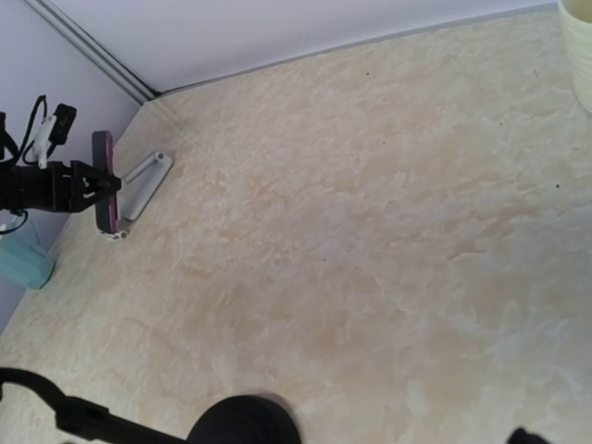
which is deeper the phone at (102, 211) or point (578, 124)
It's the phone at (102, 211).
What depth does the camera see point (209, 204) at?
The depth is 22.2 inches.
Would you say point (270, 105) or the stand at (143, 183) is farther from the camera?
That would be the stand at (143, 183).
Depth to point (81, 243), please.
Estimated at 30.0 inches.
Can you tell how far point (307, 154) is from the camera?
Close to 19.6 inches.
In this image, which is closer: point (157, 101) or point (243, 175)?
Point (243, 175) is the nearer one.
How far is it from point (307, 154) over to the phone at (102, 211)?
Estimated: 12.8 inches.
